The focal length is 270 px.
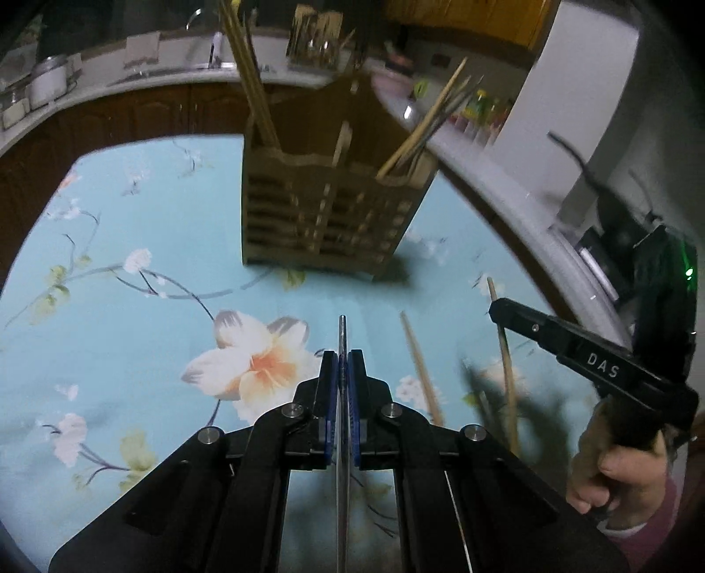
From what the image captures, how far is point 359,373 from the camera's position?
9.8 centimetres

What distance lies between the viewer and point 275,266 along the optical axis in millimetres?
260

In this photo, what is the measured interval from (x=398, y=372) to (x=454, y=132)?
3.365 feet

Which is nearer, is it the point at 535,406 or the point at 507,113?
the point at 535,406

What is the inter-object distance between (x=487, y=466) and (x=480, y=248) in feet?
1.355

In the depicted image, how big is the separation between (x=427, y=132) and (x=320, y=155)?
0.101 metres

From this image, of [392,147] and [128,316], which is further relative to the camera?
[392,147]

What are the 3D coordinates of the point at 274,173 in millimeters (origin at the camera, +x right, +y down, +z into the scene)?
(-48, -86, 184)

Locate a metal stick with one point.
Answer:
(342, 336)

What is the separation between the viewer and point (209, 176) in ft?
1.090

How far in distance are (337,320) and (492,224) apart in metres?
0.447

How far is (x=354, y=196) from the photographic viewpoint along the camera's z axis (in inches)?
8.10

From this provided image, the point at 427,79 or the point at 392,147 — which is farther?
the point at 427,79

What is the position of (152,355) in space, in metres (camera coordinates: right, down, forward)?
(-0.144, 0.050, 0.168)

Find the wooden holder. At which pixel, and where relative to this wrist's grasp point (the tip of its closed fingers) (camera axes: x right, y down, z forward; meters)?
(321, 221), offset (-0.015, -0.092, 0.091)

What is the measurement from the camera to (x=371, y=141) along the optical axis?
0.225 m

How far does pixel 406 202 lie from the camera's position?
0.212m

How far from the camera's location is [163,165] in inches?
12.92

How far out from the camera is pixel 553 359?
0.930 feet
